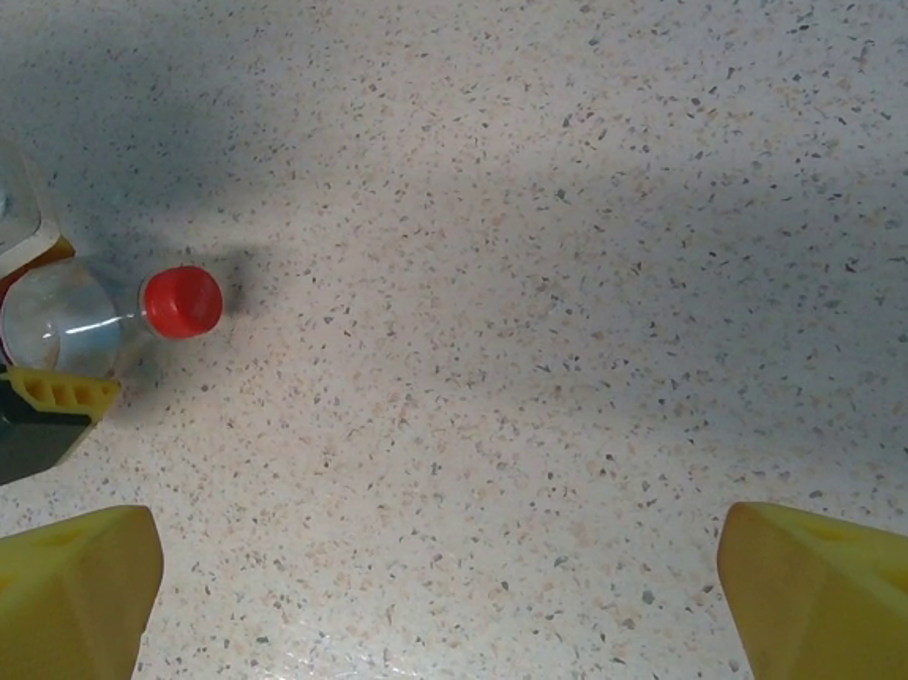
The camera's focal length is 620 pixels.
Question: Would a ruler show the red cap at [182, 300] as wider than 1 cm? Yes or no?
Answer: Yes

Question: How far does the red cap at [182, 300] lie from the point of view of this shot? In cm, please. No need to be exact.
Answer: Approx. 25 cm

